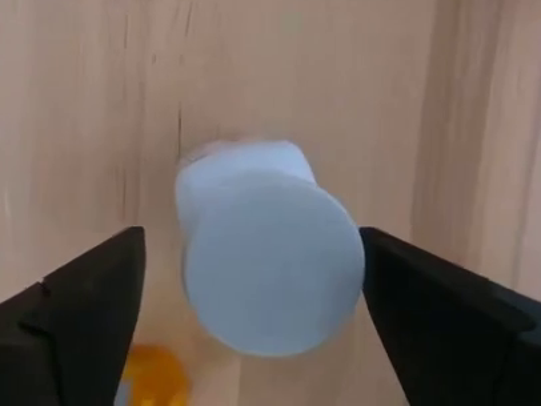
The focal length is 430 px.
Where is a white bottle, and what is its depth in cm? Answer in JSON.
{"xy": [273, 253], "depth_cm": 9.2}
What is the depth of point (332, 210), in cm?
9.2
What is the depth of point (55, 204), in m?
0.169
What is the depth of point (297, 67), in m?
0.170
